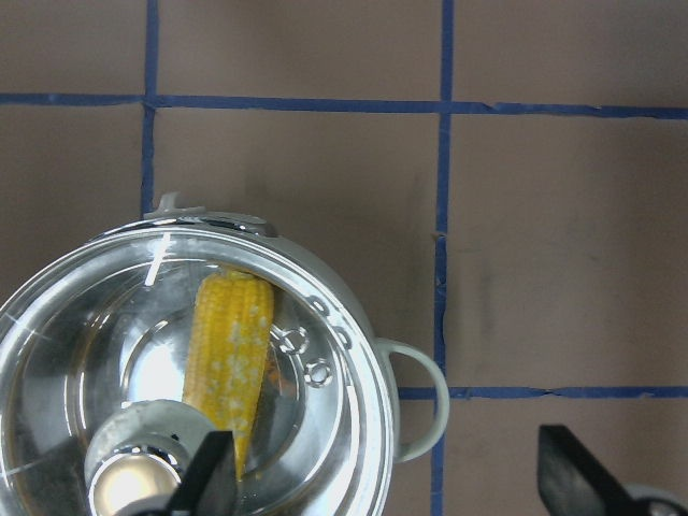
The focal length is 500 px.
<question>Could you estimate how far the point at (398, 31) is from the camera?
(A) 177.0 cm
(B) 367.5 cm
(C) 85.2 cm
(D) 41.0 cm</question>
<answer>D</answer>
<question>Please tell me the depth of the point at (1, 176) as seen from the camera.
(A) 40.0 cm
(B) 62.0 cm</question>
<answer>A</answer>
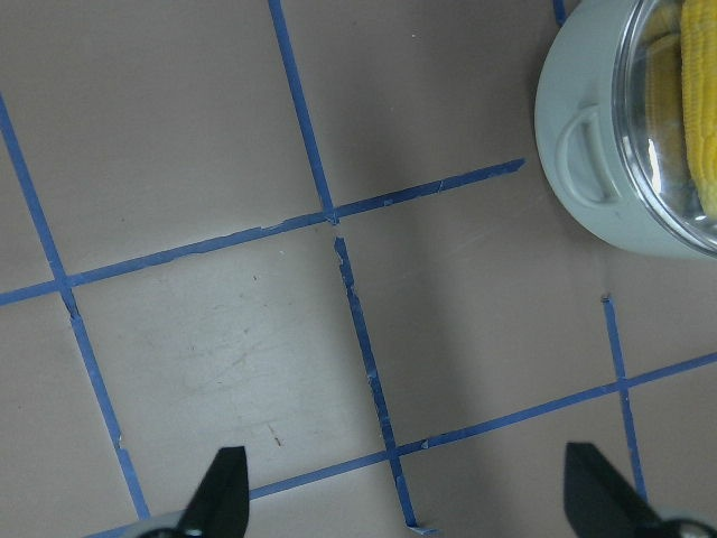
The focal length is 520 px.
<question>Could you estimate how far the point at (14, 305) is from the camera?
(A) 44.4 cm
(B) 67.6 cm
(C) 102.9 cm
(D) 156.7 cm</question>
<answer>A</answer>
<question>Please tell me the depth of the point at (305, 326) as seen from the camera.
(A) 30.1 cm
(B) 74.7 cm
(C) 19.1 cm
(D) 47.4 cm</question>
<answer>D</answer>
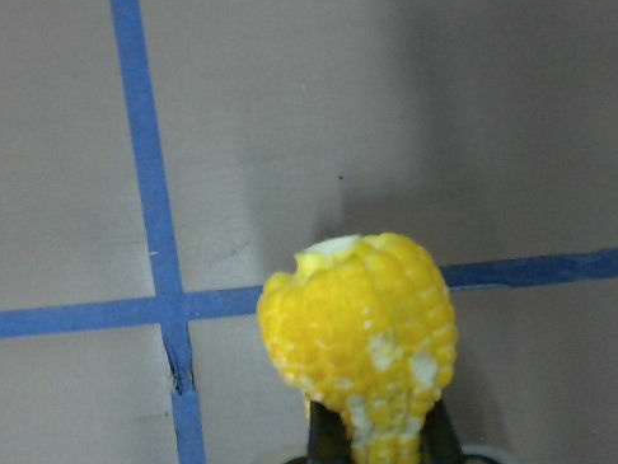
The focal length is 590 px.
<question>Could you estimate how far the point at (460, 210) is from the camera?
(A) 41.0 cm
(B) 20.0 cm</question>
<answer>B</answer>
<question>Please tell me the depth of the point at (450, 37) as seen from the camera.
(A) 12.1 cm
(B) 30.7 cm
(C) 19.3 cm
(D) 7.6 cm</question>
<answer>C</answer>
